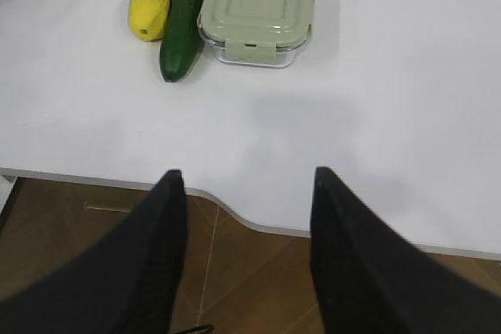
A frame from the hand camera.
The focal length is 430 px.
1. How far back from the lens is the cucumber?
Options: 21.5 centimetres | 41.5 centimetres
41.5 centimetres
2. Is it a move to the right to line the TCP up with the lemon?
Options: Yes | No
No
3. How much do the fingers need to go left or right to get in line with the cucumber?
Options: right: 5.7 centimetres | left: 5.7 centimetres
left: 5.7 centimetres
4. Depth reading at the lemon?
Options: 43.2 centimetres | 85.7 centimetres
43.2 centimetres
